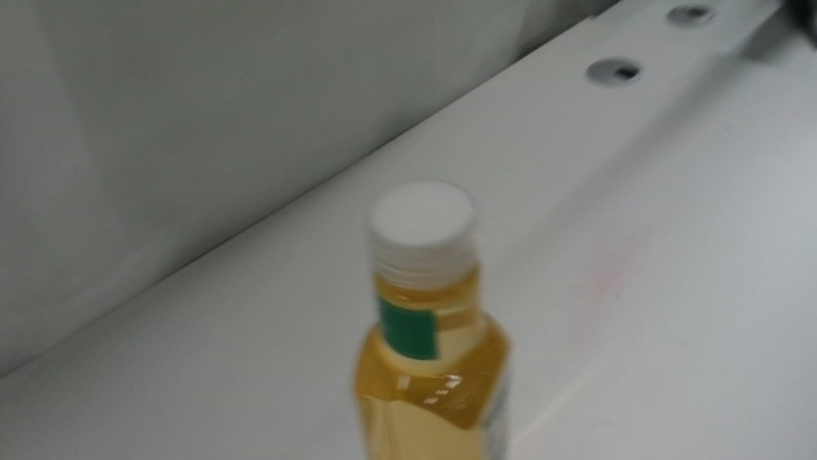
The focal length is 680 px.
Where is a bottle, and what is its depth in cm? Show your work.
Position in the image: (433, 369)
Edges: (357, 363), (506, 363)
Apparent size = 506 − 357 = 149 px
Physical size ≈ 5.7 cm
Depth = focal length × physical size ÷ apparent size = 680 × 5.7 ÷ 149 = 26.0 cm
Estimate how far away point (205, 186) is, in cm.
47.6
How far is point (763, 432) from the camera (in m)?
0.360
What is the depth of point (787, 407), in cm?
36.7
